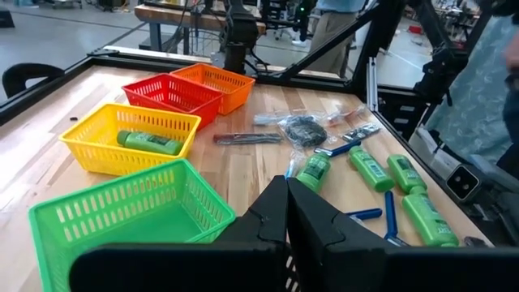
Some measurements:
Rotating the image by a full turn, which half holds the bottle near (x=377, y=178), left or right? Right.
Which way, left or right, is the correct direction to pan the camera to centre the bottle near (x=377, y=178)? Right.
